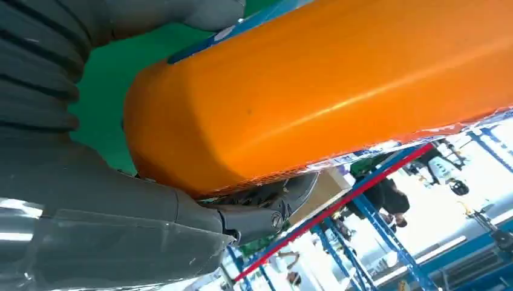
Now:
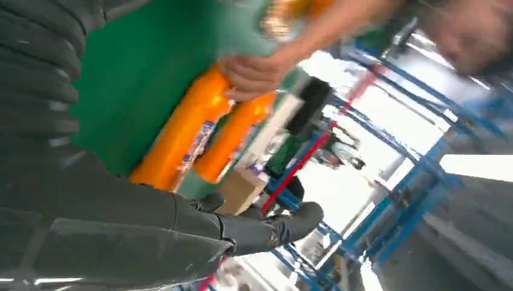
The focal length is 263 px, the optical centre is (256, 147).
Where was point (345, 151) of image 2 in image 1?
[445, 169]
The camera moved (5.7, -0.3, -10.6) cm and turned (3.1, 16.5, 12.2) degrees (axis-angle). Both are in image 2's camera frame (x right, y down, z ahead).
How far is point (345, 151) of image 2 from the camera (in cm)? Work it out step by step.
In image 1: (445, 169)
Lens distortion: small
Without the rotation = (445, 169) rotated by (-3.1, -16.5, -12.2) degrees = (350, 152)
Disparity in x = 350 - 345 = 5 px, too small to triangulate
Depth ≈ 418.3 cm
